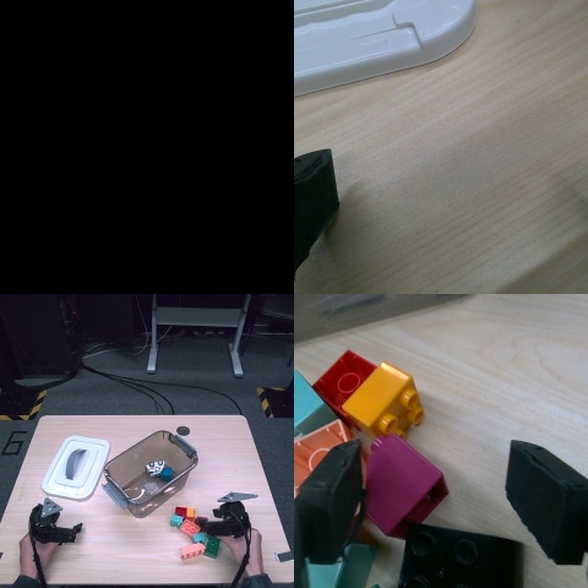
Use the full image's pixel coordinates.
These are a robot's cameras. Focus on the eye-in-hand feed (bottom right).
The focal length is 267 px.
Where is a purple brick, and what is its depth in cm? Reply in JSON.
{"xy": [403, 483], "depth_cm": 9.5}
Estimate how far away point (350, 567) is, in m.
0.096
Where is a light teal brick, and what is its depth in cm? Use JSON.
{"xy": [296, 404], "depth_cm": 13.2}
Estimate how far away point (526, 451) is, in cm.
8.6
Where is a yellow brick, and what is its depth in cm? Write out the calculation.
Position in the image: (382, 397)
Edge pixels: (364, 429), (413, 379)
Apparent span = √((413 − 364)² + (429 − 379)²) = 70 px
Real span ≈ 3.3 cm
Depth = focal length × real span / apparent span = 267 × 3.3 / 70 = 12.6 cm
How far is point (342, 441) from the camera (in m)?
0.135
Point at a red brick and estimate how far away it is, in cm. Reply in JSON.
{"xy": [343, 380], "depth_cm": 14.6}
